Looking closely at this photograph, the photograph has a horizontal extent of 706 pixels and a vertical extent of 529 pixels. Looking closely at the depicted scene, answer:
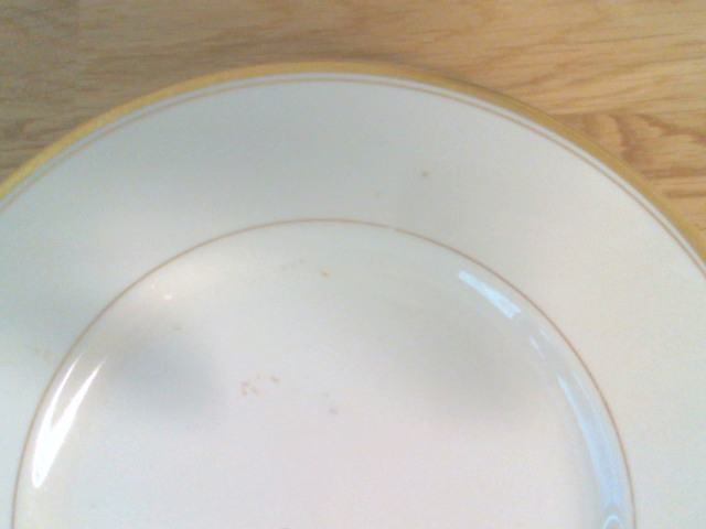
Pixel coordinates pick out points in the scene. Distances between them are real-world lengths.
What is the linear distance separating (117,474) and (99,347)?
3.8 cm

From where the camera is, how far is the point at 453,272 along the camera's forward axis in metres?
0.20

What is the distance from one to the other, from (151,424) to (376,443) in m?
0.07

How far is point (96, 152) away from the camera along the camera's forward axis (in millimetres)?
191

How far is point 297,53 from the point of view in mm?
215

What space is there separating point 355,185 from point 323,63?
0.120 feet

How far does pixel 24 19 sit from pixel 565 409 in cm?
20.9

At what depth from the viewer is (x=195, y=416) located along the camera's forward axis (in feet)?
0.66

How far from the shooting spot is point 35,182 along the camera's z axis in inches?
7.48

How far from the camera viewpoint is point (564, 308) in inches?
7.59

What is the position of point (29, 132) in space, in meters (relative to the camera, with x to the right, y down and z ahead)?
(-0.104, -0.040, 0.216)

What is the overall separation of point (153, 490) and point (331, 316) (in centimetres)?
7.3

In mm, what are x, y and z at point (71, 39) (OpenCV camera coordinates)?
(-91, -71, 218)

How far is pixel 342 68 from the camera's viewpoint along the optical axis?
0.20 metres

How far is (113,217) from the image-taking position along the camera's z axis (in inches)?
7.66

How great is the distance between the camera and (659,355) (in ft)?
0.61

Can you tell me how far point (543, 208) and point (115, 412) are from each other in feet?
0.46

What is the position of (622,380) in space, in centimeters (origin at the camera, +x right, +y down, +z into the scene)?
(7.5, 3.4, 18.9)
